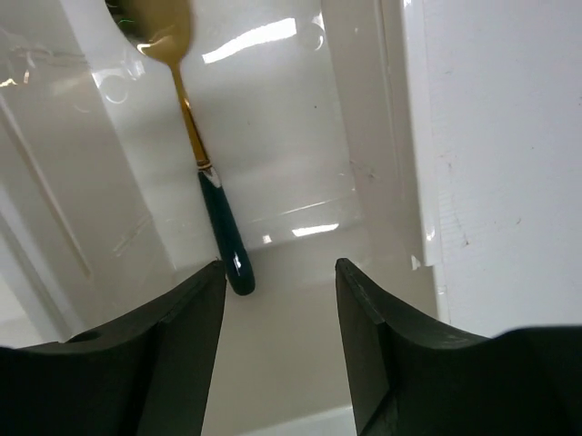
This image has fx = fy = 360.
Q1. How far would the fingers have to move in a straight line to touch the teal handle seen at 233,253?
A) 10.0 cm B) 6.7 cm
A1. B)

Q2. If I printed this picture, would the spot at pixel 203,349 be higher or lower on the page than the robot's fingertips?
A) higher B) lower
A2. B)

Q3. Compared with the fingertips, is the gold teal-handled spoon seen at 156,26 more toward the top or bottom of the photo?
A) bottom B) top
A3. B)

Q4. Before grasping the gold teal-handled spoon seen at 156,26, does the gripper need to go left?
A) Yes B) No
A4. A)

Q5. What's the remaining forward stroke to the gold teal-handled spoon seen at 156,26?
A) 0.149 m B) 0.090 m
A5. B)

